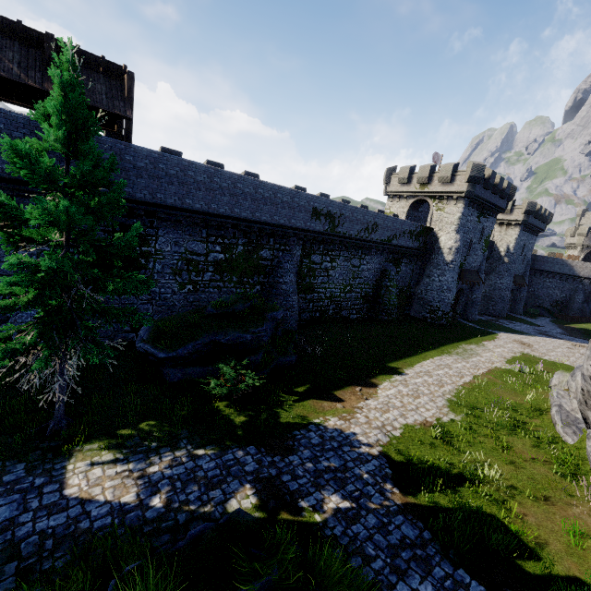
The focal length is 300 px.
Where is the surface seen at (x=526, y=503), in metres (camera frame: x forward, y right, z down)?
(9.38, 7.34, 6.61)

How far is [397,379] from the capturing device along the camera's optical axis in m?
17.2

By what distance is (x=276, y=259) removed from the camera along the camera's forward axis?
72.1 ft

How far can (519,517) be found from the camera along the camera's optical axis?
8.76m

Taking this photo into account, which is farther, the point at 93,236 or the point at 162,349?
the point at 162,349

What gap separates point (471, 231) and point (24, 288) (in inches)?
1506

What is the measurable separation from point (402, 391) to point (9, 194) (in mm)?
20222

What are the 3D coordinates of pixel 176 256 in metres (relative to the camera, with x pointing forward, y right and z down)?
(17.48, -7.02, -2.32)

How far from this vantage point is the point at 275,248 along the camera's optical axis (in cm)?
2166

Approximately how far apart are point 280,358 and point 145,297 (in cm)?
856

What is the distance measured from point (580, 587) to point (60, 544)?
12.2m

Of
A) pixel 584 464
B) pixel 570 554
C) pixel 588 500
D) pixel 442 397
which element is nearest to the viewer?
pixel 570 554

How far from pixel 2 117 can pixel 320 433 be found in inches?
687

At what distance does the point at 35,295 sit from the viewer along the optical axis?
6.73m

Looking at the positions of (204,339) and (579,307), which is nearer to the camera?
(204,339)

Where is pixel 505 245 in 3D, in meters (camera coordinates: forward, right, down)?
(45.09, 32.06, -7.68)

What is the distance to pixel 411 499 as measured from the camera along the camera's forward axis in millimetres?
9133

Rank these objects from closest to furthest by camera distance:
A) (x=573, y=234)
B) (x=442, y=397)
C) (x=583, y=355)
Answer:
(x=442, y=397), (x=583, y=355), (x=573, y=234)

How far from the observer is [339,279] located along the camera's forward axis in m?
26.8

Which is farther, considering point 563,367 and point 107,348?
point 563,367

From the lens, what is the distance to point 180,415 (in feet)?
36.1

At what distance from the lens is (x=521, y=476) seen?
1047cm

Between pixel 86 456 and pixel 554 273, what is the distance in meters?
70.7
